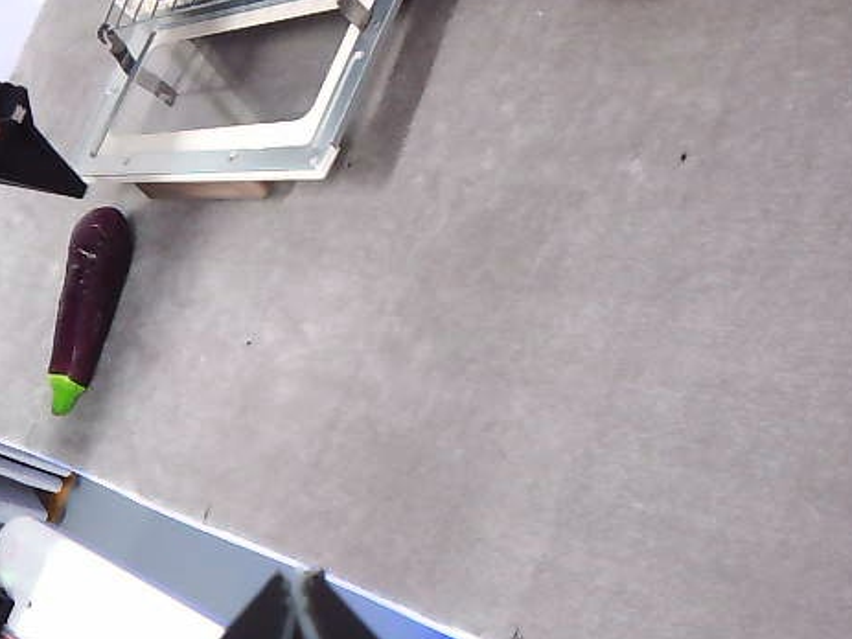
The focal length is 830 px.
1. Okay, and how long is the eggplant? I need it in mm. Tell me briefly.
Around 162 mm long.
2. Depth estimate for the eggplant, please. I need it in mm. Tell me briefly.
The camera is 640 mm from the eggplant.
3. I'm wondering how far the opened door seen at (253, 94) is from the eggplant seen at (81, 308). I need it in mm. Tell me briefly.
Close to 214 mm.
